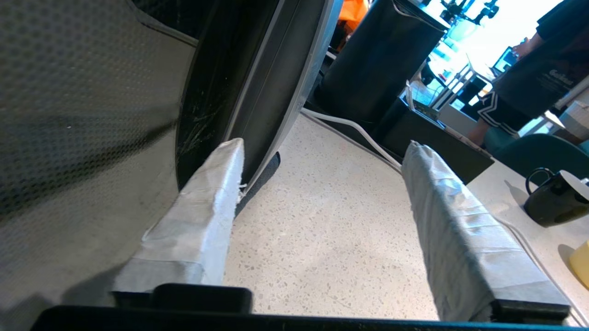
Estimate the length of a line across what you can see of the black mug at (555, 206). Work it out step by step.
True size: about 10.3 cm
Edge pixels: (555, 174), (555, 225)
Size in the image = 225 - 174 = 51 px
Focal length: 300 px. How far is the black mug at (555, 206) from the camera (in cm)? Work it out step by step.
Distance = focal length * true size / size in the image = 300 * 10.3 / 51 = 60.6 cm
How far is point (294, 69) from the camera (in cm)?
14.3
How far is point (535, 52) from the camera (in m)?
1.503
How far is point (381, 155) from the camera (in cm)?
50.8
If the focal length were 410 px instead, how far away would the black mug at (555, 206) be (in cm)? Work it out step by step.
Distance = focal length * true size / size in the image = 410 * 10.3 / 51 = 82.8 cm
